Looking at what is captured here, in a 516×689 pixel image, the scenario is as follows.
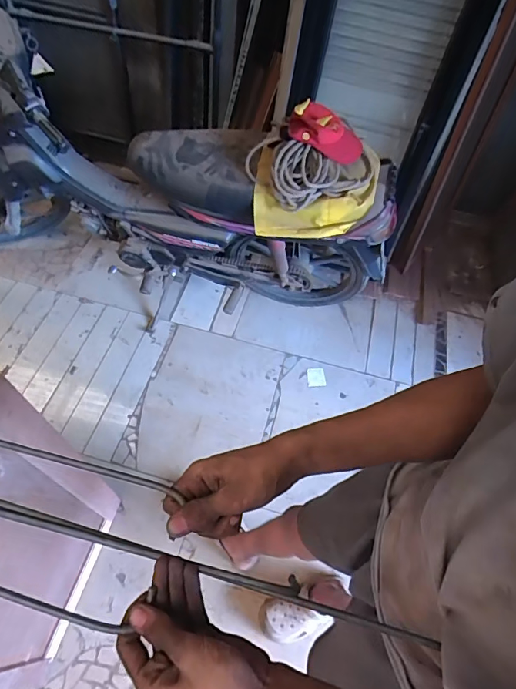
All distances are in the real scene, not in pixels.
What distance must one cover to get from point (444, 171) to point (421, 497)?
1700 mm

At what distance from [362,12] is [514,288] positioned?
1.479 m

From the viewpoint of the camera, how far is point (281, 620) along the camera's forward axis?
47.34 inches

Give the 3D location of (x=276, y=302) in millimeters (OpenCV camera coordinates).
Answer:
(82, -183, 1880)

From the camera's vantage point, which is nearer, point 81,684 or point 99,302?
point 81,684

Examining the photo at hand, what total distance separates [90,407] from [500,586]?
147.8 cm

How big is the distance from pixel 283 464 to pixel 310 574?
3.422 feet

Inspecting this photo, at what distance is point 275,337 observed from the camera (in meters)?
1.800

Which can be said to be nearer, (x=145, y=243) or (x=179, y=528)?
(x=179, y=528)

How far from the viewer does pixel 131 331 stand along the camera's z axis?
175.1 cm

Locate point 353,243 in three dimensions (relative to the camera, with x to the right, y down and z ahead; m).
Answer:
(0.291, -0.308, 1.321)

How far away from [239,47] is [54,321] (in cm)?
133.0

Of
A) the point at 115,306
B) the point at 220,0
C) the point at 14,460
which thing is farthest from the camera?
the point at 115,306

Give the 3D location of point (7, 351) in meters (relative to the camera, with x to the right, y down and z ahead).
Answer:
(-0.985, 0.029, 1.695)

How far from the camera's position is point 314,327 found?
1841 millimetres

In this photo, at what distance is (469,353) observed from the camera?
187.1cm

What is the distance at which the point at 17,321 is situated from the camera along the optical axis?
1.747 m

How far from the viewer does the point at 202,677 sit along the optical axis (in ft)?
0.977

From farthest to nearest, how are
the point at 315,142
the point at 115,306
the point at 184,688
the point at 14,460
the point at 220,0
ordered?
the point at 115,306
the point at 220,0
the point at 315,142
the point at 14,460
the point at 184,688

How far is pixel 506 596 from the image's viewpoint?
290 millimetres

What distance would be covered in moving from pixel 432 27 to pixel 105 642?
7.138ft

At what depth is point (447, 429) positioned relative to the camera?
0.431m

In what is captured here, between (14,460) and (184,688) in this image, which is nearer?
(184,688)
